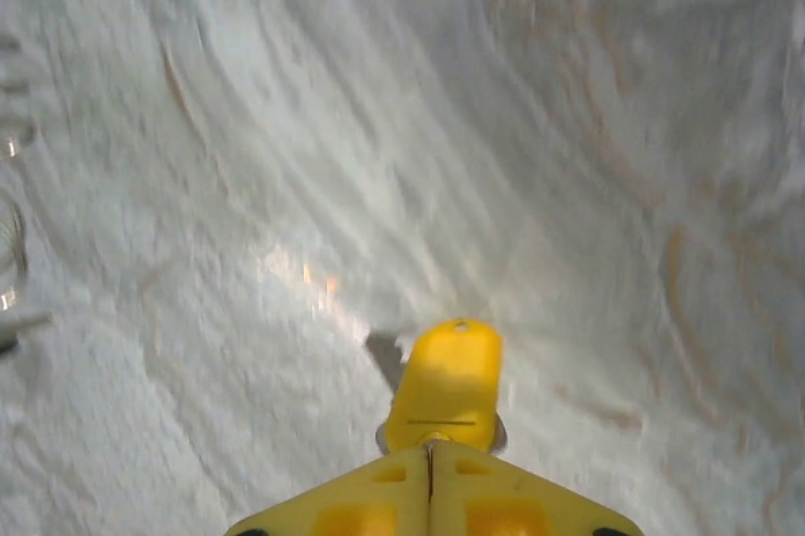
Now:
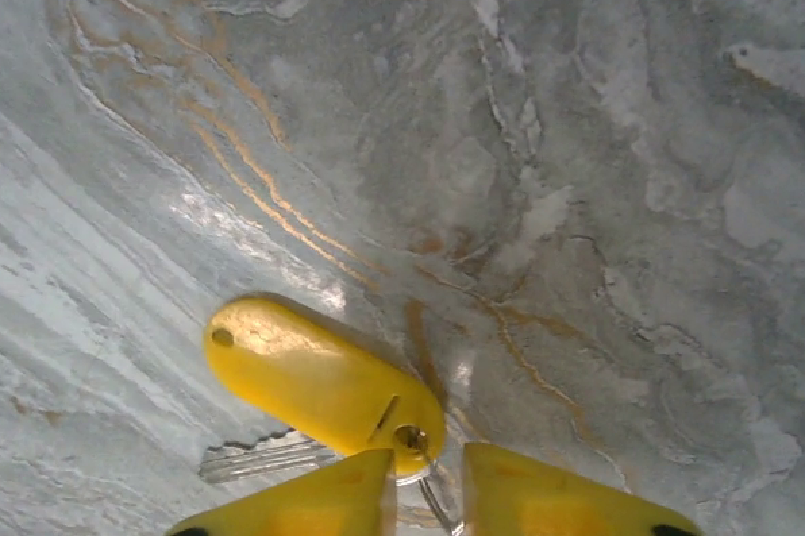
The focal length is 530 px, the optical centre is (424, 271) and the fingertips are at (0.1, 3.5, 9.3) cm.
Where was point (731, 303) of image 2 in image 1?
out of view
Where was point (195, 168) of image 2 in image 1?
[548, 93]
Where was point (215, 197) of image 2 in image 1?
[556, 128]
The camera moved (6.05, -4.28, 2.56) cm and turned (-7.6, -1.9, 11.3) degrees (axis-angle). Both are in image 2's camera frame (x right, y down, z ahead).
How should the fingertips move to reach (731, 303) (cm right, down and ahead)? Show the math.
In image 1: out of view, so can't triangulate
Depth ≈ 8.4 cm
Right of the camera = (x - centre x) * depth / focal length = (731 - 424) * 8.4 / 530 = 4.9 cm
Down from the camera = (y - centre y) * depth / focal length = (303 - 271) * 8.4 / 530 = 0.5 cm
From the fingertips = (right, down, depth) - fingertips = (4.9, 0.5, 8.4) - (0.1, 3.5, 9.3) = (4.8, -3.0, -0.9) cm
Between the fingers? no
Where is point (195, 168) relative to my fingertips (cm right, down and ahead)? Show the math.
In image 1: (548, 93)
Lens distortion: small
Corrected for the turn = (548, 93) rotated by (7.6, 1.9, -11.3) degrees = (527, -15)
Disparity in x = 527 - 195 = 332 px
Pixels from centre = 527 - 424 = 103 px
Depth = (focal length * move right - pixels from centre * move ahead) / disparity = (530 * 6.05 - 103 * 2.56) / 332 = (3206.5 - 263.68) / 332 = 2942.82 / 332 = 8.9 cm
Right of the camera = (x - centre x) * depth / focal length = (195 - 424) * 8.9 / 530 = -3.8 cm
Down from the camera = (y - centre y) * depth / focal length = (168 - 271) * 8.9 / 530 = -1.7 cm
From the fingertips = (right, down, depth) - fingertips = (-3.8, -1.7, 8.9) - (0.1, 3.5, 9.3) = (-3.9, -5.2, -0.4) cm
Between the fingers? no
